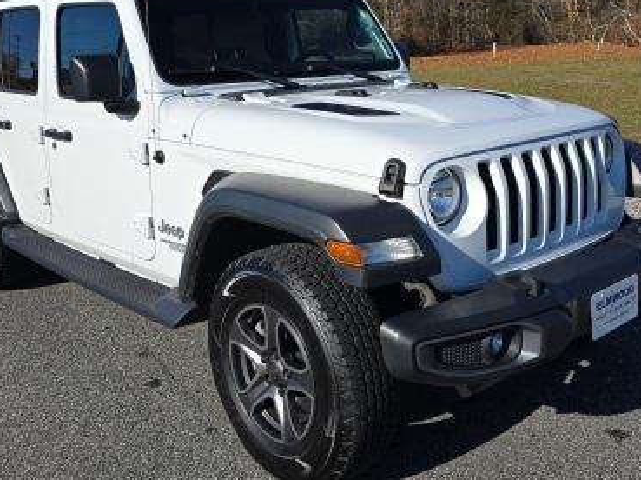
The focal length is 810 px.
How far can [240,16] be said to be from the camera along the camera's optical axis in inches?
157

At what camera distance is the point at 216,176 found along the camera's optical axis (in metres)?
3.31

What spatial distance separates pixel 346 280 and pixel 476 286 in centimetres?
56

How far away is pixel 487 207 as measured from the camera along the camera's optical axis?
2.81 metres

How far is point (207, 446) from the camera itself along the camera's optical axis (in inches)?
131

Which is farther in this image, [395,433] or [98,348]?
[98,348]

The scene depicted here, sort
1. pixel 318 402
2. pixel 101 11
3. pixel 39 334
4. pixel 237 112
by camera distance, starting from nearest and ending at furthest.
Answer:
pixel 318 402 < pixel 237 112 < pixel 101 11 < pixel 39 334

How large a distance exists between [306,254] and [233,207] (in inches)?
13.5

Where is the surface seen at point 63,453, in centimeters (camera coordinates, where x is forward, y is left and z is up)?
(333, 102, -84)

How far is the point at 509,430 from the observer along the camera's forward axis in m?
3.36

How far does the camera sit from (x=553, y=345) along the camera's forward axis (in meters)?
2.70

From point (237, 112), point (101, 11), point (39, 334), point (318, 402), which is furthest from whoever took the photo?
point (39, 334)

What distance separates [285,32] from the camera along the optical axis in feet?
13.6

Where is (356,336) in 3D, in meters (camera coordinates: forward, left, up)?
(2.65, -0.12, -0.31)

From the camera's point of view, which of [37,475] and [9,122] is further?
[9,122]

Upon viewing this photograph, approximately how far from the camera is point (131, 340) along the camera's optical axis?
176 inches

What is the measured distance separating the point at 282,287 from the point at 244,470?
836 millimetres

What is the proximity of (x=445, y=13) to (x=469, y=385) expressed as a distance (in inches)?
1987

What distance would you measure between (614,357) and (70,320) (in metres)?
2.99

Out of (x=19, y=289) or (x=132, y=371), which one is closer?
(x=132, y=371)

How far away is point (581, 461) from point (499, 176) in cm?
114

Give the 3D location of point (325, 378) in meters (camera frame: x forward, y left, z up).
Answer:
(2.70, -0.02, -0.45)

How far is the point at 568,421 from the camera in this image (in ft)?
11.2
